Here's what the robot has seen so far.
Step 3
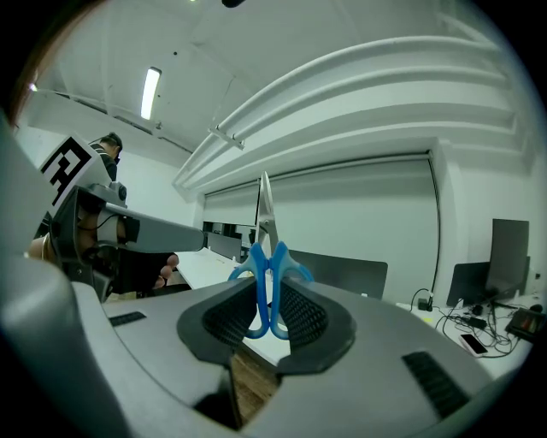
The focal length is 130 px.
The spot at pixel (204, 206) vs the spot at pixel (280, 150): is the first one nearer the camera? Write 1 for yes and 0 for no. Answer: 0
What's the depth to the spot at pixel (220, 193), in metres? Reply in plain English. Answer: Somewhere near 2.41 m.
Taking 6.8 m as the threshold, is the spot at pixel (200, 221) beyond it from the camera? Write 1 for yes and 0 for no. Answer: 0
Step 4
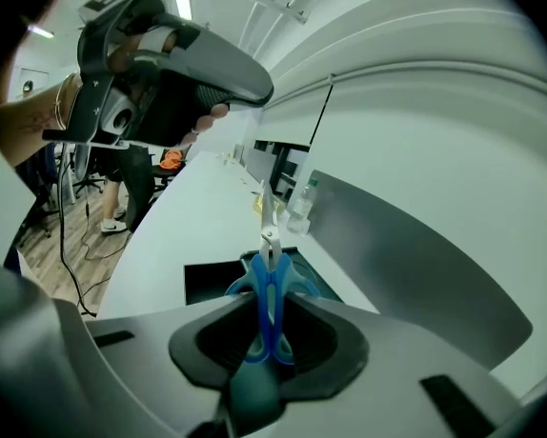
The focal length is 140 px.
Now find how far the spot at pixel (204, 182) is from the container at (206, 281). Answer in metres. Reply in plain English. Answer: Straight line: 0.69 m.
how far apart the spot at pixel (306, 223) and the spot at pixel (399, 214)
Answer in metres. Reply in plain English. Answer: roughly 0.34 m
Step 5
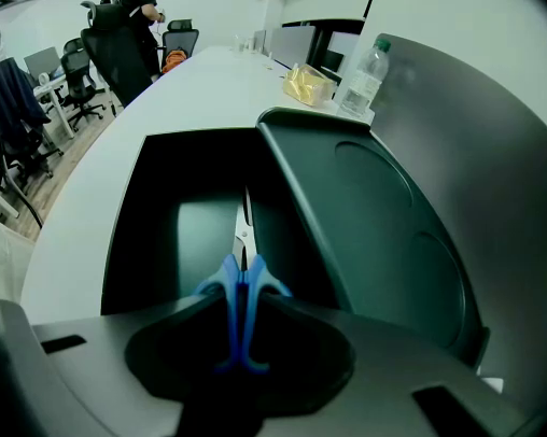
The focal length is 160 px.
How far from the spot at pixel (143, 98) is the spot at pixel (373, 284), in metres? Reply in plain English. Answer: Somewhere around 0.52 m.
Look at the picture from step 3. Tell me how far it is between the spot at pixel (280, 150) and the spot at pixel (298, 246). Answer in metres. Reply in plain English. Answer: The distance is about 1.06 m.
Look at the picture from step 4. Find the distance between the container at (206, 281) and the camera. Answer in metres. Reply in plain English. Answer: Approximately 0.25 m.
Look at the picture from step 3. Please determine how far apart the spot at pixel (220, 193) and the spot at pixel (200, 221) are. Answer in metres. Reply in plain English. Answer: The distance is about 0.91 m.
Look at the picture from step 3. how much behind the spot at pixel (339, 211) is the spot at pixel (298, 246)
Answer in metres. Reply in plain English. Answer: 0.19 m farther.
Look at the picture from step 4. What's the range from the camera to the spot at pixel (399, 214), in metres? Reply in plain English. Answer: The depth is 0.29 m.
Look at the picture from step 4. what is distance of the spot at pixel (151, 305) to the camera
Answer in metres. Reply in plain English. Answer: The camera is 0.18 m from the spot at pixel (151, 305).
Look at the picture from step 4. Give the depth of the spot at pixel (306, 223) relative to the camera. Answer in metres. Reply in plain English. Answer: It's about 0.58 m away.
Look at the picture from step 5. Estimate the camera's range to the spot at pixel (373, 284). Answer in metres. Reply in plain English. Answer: Approximately 0.08 m.
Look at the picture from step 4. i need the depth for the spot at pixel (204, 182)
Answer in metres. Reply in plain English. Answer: I'd say 0.79 m.
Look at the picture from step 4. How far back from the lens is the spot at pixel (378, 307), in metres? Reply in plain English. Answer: Somewhere near 0.29 m.
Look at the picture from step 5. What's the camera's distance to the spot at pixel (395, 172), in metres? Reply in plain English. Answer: The camera is 0.14 m from the spot at pixel (395, 172).
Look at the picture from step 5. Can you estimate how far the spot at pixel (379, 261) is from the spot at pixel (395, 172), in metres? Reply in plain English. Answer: Around 0.11 m, point to point.
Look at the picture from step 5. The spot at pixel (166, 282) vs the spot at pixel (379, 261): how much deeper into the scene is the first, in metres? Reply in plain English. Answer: by 0.03 m
